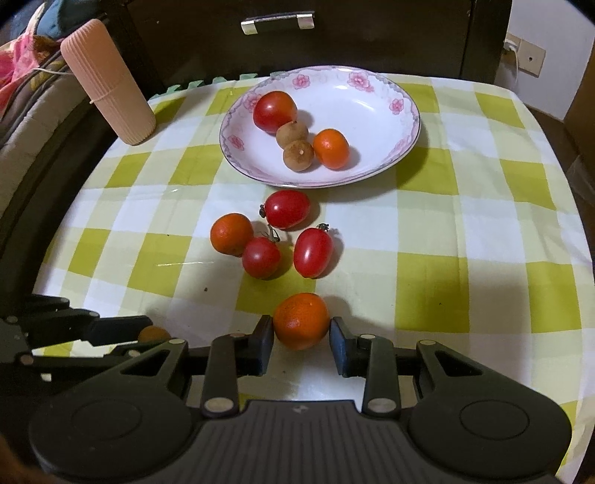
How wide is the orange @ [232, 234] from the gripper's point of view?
about 30 mm
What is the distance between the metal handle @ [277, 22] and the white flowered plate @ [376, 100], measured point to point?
about 154 mm
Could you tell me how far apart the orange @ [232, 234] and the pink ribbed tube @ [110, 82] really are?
about 246 mm
